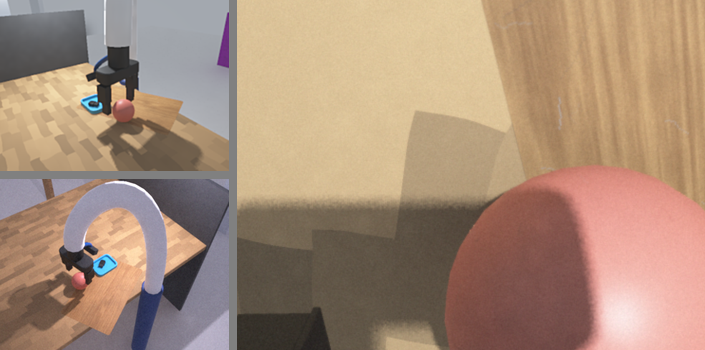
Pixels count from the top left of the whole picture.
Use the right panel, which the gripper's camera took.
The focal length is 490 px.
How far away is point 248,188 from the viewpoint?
0.489 ft

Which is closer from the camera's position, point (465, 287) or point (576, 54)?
point (465, 287)

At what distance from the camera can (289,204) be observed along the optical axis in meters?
0.151

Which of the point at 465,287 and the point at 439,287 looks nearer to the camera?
the point at 465,287

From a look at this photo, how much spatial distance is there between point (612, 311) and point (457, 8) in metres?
0.081

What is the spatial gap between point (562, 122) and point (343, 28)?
0.062 m

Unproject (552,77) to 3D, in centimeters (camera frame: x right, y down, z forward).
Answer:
(2.1, -2.6, 12.7)

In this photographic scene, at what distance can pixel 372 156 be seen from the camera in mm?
142

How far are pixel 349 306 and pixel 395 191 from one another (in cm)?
5.0

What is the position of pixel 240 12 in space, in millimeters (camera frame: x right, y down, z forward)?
(-58, -41, 126)

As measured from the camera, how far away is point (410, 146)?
13.9cm

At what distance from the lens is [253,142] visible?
0.142 metres

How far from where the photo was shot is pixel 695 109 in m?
0.129

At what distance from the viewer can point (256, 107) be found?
137 millimetres

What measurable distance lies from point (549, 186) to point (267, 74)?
8.2 cm

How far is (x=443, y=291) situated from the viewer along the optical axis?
0.534 feet
